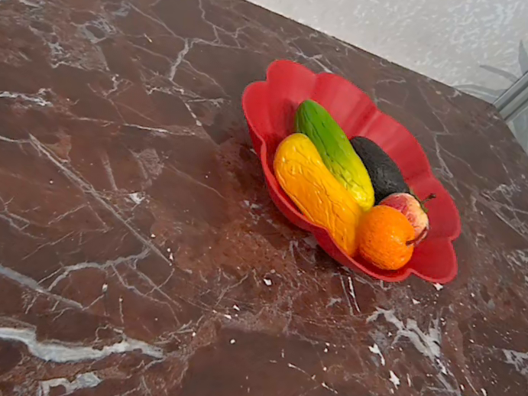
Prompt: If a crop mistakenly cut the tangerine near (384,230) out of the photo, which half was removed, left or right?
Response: right

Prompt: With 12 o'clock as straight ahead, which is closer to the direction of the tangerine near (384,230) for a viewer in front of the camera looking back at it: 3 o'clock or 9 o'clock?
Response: 9 o'clock

